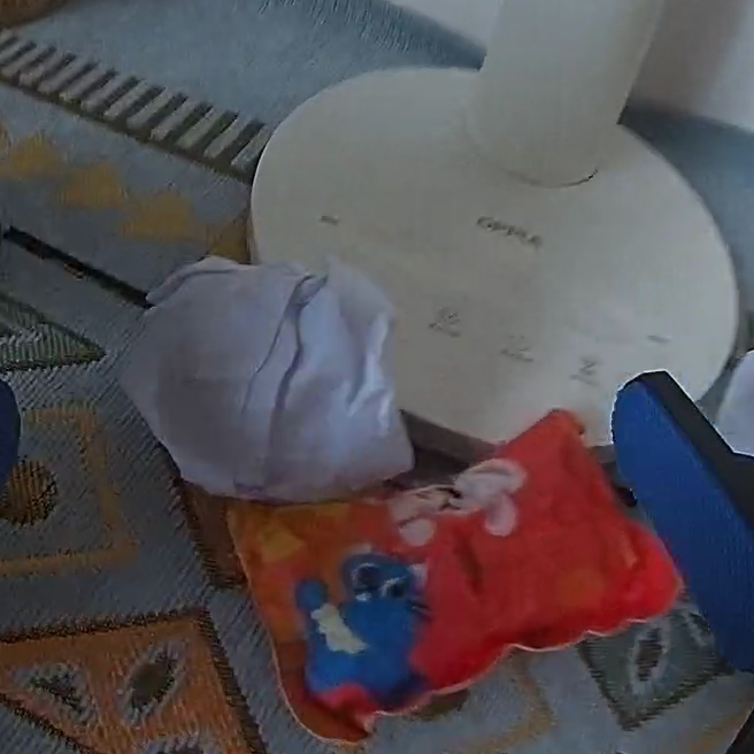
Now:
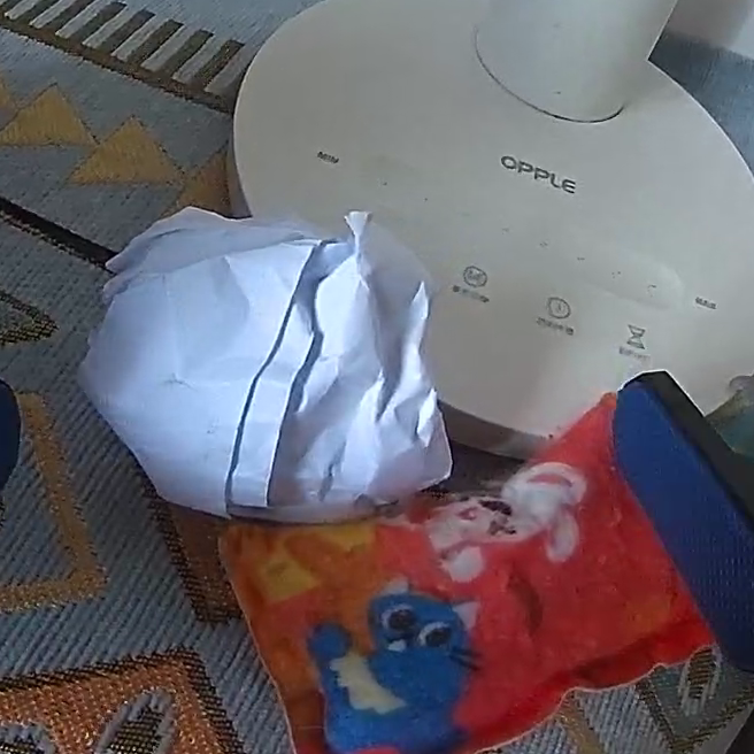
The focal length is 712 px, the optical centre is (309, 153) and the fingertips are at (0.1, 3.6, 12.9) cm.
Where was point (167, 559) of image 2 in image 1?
[188, 535]
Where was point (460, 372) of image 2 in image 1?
[433, 393]
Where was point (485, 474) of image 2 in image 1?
[455, 476]
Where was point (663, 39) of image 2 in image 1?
[629, 110]
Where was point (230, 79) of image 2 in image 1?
[252, 154]
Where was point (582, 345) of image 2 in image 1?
[540, 372]
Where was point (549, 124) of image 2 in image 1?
[524, 189]
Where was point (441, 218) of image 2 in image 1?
[423, 269]
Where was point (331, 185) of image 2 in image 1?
[332, 242]
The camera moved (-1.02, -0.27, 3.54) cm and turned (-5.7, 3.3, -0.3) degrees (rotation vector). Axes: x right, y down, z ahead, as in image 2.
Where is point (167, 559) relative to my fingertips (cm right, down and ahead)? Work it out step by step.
Same point in image 1: (188, 535)
Lens distortion: large, but it has little effect on this depth
Without the rotation = (188, 535) rotated by (5.7, -3.3, 0.3) degrees = (150, 451)
Parallax in y = 451 − 559 = -108 px
Pixels from centre = 451 − 153 = 298 px
Depth = (focal length × move down − pixels from centre × move ahead) ÷ parallax = (712 × (-0.27) − 298 × 3.54) ÷ (-108) = (-192.24 − 1054.92) ÷ (-108) = -1247.16 ÷ (-108) = 11.5 cm
Right of the camera ≈ -2.7 cm
Down from the camera ≈ 7.6 cm
Offset = (right, down, depth) − fingertips = (-2.7, 7.6, 11.5) − (0.1, 3.6, 12.9) = (-2.8, 4.0, -1.4) cm
Between the fingers? no
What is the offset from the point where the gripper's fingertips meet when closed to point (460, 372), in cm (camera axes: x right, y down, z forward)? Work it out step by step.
Same point in image 1: (433, 393)
Lens distortion: small
Without the rotation = (433, 393) rotated by (5.7, -3.3, 0.3) degrees = (387, 315)
Parallax in x = 387 − 460 = -73 px
Pixels from centre = 387 − 309 = 78 px
Depth = (focal length × move right − pixels from centre × move ahead) ÷ parallax = (712 × (-1.02) − 78 × 3.54) ÷ (-73) = (-726.24 − 276.12) ÷ (-73) = -1002.36 ÷ (-73) = 13.7 cm
Right of the camera ≈ 3.0 cm
Down from the camera ≈ 4.4 cm
Offset = (right, down, depth) − fingertips = (3.0, 4.4, 13.7) − (0.1, 3.6, 12.9) = (2.9, 0.8, 0.8) cm
Between the fingers? maybe
